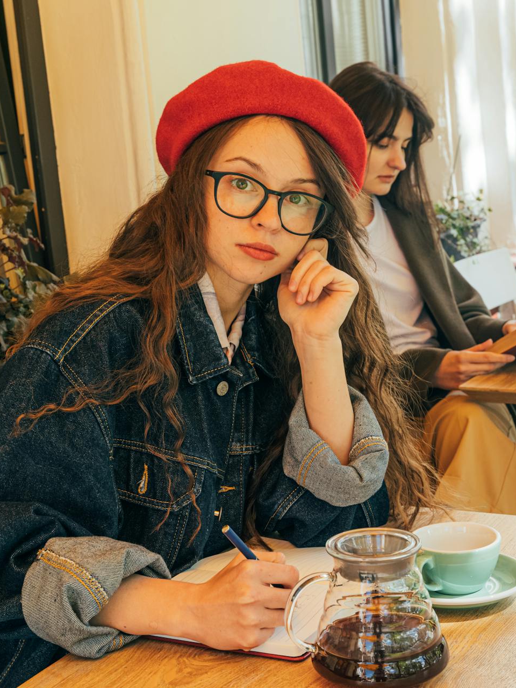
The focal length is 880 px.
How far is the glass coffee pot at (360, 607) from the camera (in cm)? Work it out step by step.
Endpoints: (283, 619), (438, 619)
True span ≈ 14.7 cm
Span in the image = 438 − 283 = 155 px
Distance from the camera = focal length × true span / span in the image = 880 × 14.7 / 155 = 83.5 cm
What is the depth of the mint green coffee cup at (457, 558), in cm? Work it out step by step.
Endpoints: (416, 558), (498, 558)
True span ≈ 9.2 cm
Span in the image = 498 − 416 = 82 px
Distance from the camera = focal length × true span / span in the image = 880 × 9.2 / 82 = 98.7 cm
